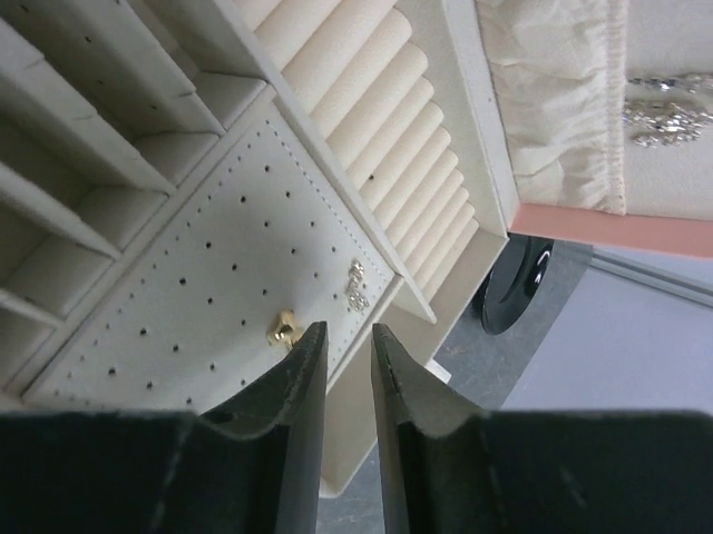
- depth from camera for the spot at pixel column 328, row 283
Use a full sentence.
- Looking through the camera, the spot at pixel column 328, row 283 is about 16 cm away.
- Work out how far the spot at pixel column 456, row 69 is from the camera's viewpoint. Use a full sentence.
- The range from the camera to the spot at pixel column 456, row 69 is 16 cm.
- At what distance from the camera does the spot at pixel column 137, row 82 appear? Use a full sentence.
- Along the camera's viewing axis, the spot at pixel column 137, row 82 is 11 cm out.
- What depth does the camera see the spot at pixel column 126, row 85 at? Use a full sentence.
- By my estimate, the spot at pixel column 126, row 85 is 11 cm from the camera.
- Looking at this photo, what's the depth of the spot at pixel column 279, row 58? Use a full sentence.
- The camera sees the spot at pixel column 279, row 58 at a depth of 13 cm.
